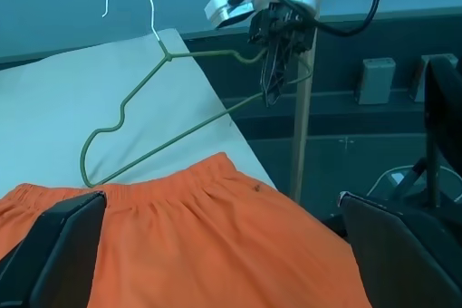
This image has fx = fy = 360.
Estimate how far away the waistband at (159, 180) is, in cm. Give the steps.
Real span ≈ 21.8 cm
Opposite edges: (18, 203), (236, 169)
Apparent span = √((236 - 18)² + (203 - 169)²) = 221 px
Distance = focal length × real span / apparent span = 360 × 21.8 / 221 = 35.5 cm
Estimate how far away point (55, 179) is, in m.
0.413
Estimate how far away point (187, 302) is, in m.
0.253
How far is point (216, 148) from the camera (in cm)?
40.3
